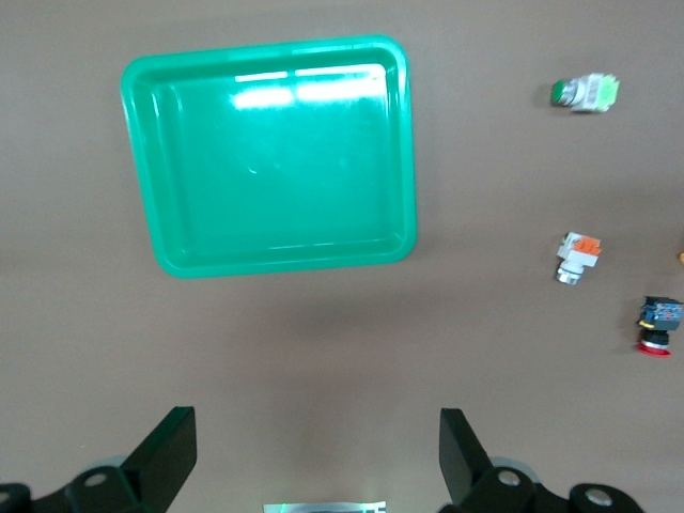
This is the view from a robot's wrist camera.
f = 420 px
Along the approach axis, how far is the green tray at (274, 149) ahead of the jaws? about 37 centimeters
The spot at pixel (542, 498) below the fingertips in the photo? yes
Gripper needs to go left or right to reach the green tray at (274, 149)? left
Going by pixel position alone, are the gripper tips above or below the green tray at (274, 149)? below
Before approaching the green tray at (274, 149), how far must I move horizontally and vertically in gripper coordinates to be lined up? left 8 centimeters / up 17 centimeters
